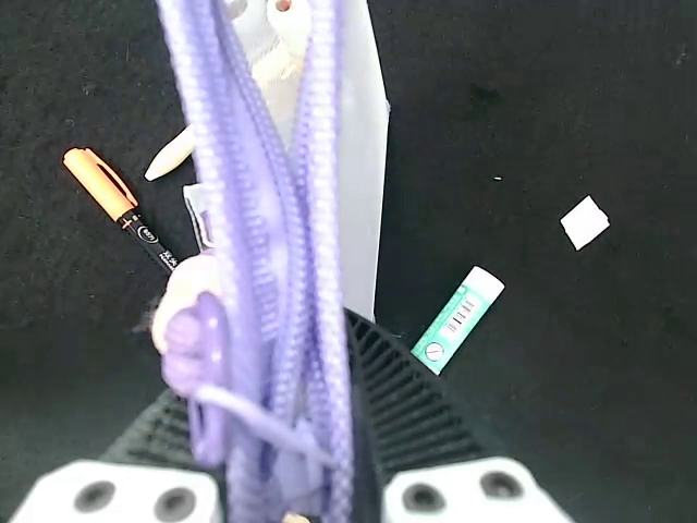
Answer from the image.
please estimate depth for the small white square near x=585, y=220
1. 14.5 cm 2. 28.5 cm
2
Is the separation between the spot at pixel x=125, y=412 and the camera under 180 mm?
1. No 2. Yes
1
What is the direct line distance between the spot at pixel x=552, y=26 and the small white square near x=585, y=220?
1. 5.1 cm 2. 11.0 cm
2
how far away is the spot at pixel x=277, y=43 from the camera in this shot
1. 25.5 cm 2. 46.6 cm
1
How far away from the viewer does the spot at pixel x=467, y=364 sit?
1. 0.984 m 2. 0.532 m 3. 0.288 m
3
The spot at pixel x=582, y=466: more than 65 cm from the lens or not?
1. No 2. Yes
1
